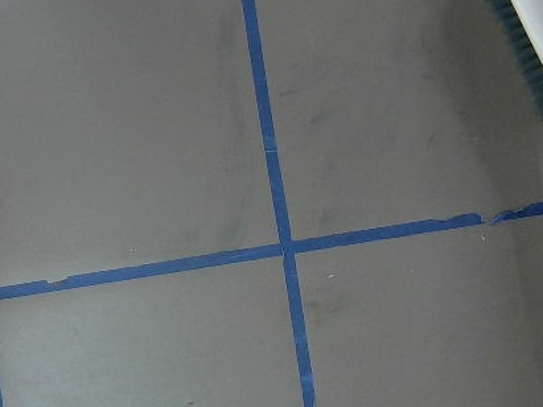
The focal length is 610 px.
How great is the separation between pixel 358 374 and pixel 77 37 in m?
0.346

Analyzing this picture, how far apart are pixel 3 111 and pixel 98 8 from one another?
11.0 cm

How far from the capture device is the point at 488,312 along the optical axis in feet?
1.601

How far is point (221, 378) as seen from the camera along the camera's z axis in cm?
47.9

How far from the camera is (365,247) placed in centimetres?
48.5

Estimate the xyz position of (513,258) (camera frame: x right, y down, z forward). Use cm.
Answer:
(19.0, 4.3, 48.9)

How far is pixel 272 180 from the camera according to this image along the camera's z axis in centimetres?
48.2

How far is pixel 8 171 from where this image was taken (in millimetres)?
474

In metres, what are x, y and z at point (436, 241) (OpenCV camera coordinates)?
(0.130, 0.030, 0.487)

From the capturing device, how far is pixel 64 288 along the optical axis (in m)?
0.474

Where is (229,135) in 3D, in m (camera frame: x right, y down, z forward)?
(-0.033, -0.053, 0.481)

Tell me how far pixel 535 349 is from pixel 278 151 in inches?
10.12

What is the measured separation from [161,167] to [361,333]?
205 millimetres

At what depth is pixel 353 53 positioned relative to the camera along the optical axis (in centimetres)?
48.5

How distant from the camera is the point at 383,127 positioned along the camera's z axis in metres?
0.486

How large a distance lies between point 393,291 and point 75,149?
10.77 inches

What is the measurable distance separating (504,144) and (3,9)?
0.407m

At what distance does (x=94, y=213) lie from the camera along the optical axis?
476 millimetres
